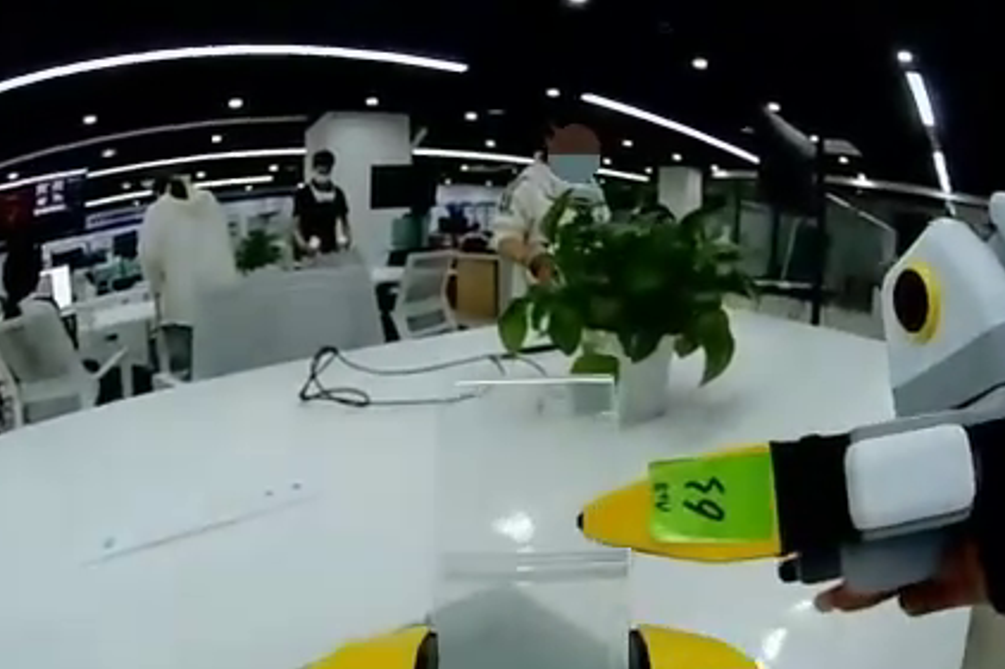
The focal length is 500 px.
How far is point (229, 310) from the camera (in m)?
0.966
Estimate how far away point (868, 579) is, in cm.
10.8
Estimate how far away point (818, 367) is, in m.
1.029
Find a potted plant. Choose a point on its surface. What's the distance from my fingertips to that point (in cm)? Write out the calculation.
Where the fingertips would meet: at (542, 647), depth ≈ 11.6 cm
Potted plant: at (629, 301), depth ≈ 61.3 cm
Forward = object depth − fingertip depth = 61.3 − 11.6 = 49.7 cm
Right of the fingertips ≈ 12.4 cm
Down from the fingertips ≈ -19.8 cm
Total distance = √(forward² + right² + down²) = √(49.7² + 12.4² + (-19.8)²) = 54.9 cm
